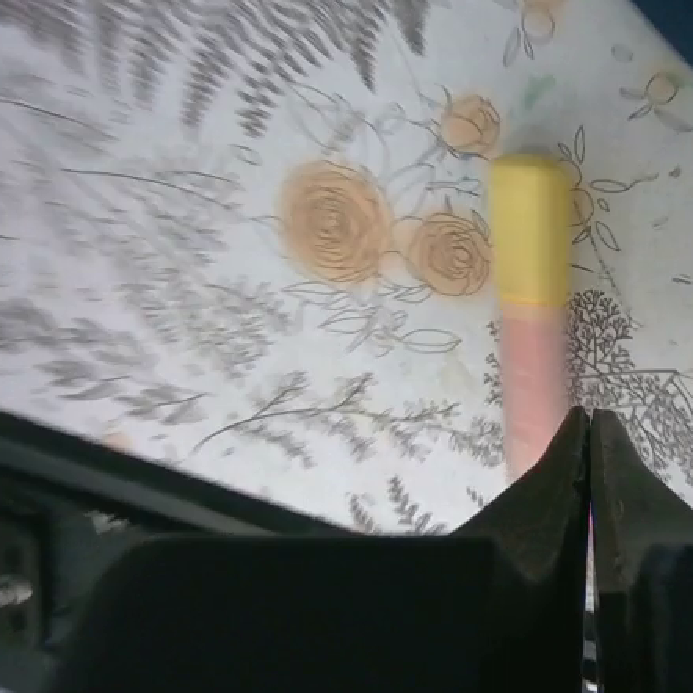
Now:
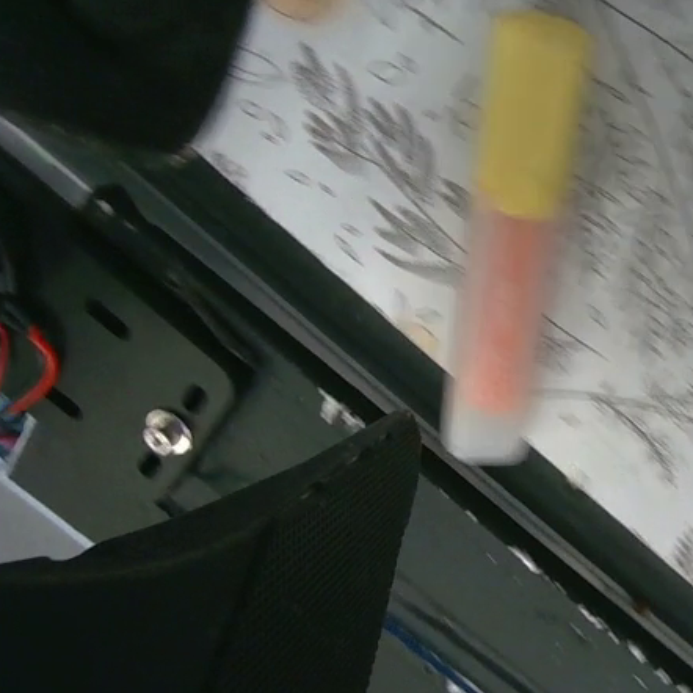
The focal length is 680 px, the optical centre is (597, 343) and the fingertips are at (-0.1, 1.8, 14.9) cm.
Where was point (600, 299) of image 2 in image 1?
[187, 357]
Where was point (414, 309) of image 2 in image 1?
[105, 423]
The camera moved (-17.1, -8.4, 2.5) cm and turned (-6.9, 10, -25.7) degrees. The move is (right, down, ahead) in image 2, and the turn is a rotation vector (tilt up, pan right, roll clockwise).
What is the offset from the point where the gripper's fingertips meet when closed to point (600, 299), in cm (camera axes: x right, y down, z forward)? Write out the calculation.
In image 1: (187, 357)
Lens distortion: small
Corrected for the turn = (187, 357) rotated by (6.9, -10, 25.7) degrees = (57, 37)
Disparity in x = 57 - 600 = -543 px
Pixels from centre = 57 - 597 = -540 px
Depth = (focal length × move right - pixels from centre × move ahead) / disparity = (680 × (-17.1) - (-540) × 2.5) / (-543) = (-11628 - (-1350)) / (-543) = -10278 / (-543) = 18.9 cm
Right of the camera = (x - centre x) × depth / focal length = (600 - 597) × 18.9 / 680 = 0.1 cm
Down from the camera = (y - centre y) × depth / focal length = (299 - 343) × 18.9 / 680 = -1.2 cm
From the fingertips = (right, down, depth) - fingertips = (0.1, -1.2, 18.9) - (-0.1, 1.8, 14.9) = (0.2, -3.0, 4.0) cm
Would closing now pinch that exact spot? no
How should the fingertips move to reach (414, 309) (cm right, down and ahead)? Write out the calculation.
In image 1: (105, 423)
Lens distortion: small
Corrected for the turn = (105, 423) rotated by (6.9, -10, 25.7) degrees = (-73, 60)
Disparity in x = -73 - 414 = -487 px
Pixels from centre = -73 - 597 = -670 px
Depth = (focal length × move right - pixels from centre × move ahead) / disparity = (680 × (-17.1) - (-670) × 2.5) / (-487) = (-11628 - (-1675)) / (-487) = -9953 / (-487) = 20.4 cm
Right of the camera = (x - centre x) × depth / focal length = (414 - 597) × 20.4 / 680 = -5.5 cm
Down from the camera = (y - centre y) × depth / focal length = (309 - 343) × 20.4 / 680 = -1.0 cm
From the fingertips = (right, down, depth) - fingertips = (-5.5, -1.0, 20.4) - (-0.1, 1.8, 14.9) = (-5.4, -2.8, 5.5) cm
Would closing now pinch that exact spot? no
